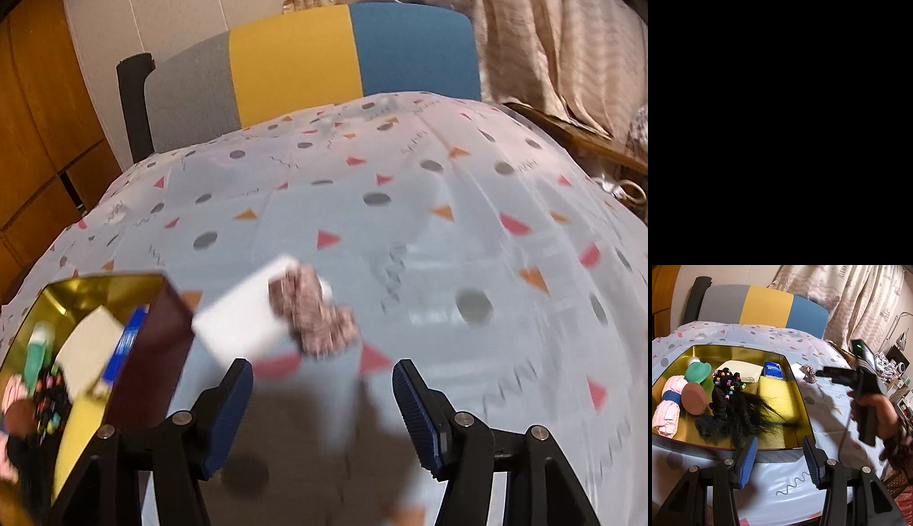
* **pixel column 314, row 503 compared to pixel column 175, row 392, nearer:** pixel column 314, row 503
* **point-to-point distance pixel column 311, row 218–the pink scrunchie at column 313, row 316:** 6 inches
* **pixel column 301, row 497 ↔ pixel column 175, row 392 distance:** 5 inches
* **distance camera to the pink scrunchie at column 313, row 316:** 6 inches
